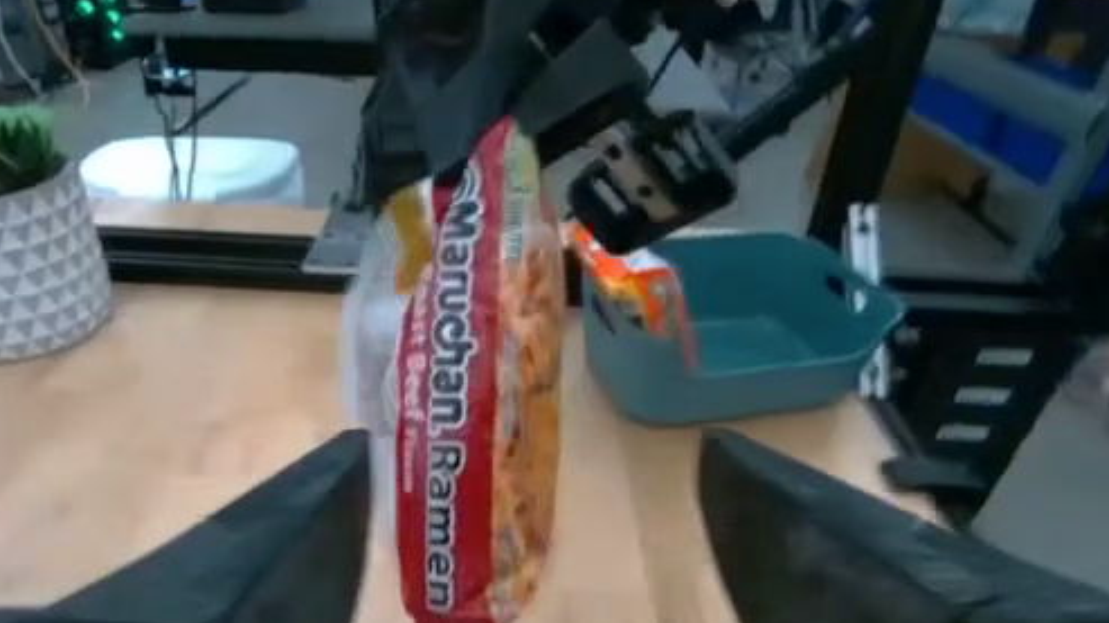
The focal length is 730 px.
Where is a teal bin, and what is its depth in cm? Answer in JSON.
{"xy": [790, 340], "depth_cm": 58.7}
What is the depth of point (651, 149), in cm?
25.7
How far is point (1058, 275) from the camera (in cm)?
63.0
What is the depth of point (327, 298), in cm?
63.0
